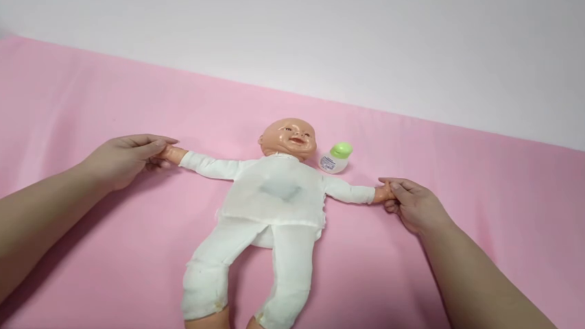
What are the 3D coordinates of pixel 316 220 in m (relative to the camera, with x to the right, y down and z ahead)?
(0.036, 0.114, 0.327)

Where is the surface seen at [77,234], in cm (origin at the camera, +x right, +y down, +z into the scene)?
(-30.2, 12.9, 29.9)

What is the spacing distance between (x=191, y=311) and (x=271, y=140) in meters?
0.326

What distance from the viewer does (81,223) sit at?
31.3cm

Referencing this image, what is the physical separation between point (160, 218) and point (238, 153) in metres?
0.224

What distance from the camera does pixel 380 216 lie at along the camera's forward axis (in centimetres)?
42.9

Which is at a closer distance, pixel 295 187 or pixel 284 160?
pixel 295 187

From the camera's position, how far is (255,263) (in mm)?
315

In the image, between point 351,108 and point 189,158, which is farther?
point 351,108

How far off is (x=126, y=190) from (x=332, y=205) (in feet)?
1.221

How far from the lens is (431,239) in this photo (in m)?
0.349

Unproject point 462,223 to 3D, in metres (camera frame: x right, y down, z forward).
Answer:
(0.366, 0.168, 0.459)

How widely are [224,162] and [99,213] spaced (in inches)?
8.35

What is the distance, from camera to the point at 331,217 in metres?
0.403

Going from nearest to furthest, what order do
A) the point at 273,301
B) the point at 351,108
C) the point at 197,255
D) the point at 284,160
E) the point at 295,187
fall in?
the point at 273,301 < the point at 197,255 < the point at 295,187 < the point at 284,160 < the point at 351,108

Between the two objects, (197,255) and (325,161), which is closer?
(197,255)

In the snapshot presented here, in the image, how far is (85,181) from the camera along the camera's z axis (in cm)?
28.3

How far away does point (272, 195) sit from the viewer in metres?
0.332

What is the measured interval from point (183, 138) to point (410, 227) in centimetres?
52.4

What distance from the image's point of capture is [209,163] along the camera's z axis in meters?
0.395

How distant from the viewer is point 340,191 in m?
0.412

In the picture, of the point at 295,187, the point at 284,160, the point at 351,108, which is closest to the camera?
the point at 295,187

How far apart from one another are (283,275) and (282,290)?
0.019 meters
